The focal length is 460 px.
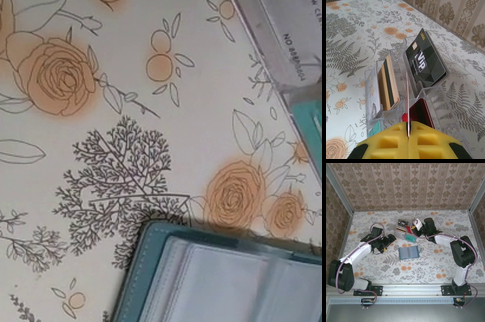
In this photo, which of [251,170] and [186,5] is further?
[251,170]

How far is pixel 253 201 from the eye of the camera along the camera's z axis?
0.776 ft

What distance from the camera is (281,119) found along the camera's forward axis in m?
0.24

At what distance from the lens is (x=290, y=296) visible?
9.87 inches

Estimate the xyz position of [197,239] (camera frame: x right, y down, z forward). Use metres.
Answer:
(0.017, 0.036, 0.209)

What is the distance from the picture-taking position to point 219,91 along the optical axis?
0.21 meters

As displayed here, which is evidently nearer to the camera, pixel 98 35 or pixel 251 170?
pixel 98 35

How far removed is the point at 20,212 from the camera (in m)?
0.17

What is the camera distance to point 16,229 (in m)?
0.17

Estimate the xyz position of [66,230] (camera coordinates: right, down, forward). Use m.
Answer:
(-0.037, 0.028, 0.181)

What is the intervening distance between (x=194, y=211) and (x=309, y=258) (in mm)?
88

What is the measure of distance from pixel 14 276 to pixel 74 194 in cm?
3.8

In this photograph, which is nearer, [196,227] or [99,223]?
[99,223]

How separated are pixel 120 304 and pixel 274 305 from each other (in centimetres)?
9.3

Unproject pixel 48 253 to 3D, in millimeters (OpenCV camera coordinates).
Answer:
(-44, 36, 179)

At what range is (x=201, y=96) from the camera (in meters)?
0.21

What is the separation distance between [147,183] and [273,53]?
3.28 inches

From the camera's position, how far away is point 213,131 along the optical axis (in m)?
0.21

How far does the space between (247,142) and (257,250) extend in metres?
0.06

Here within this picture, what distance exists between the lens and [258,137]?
23.0cm

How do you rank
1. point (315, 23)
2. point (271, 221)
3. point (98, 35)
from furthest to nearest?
1. point (271, 221)
2. point (315, 23)
3. point (98, 35)

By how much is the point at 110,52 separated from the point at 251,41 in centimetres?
7.3

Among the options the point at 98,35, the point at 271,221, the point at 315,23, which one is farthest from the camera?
the point at 271,221
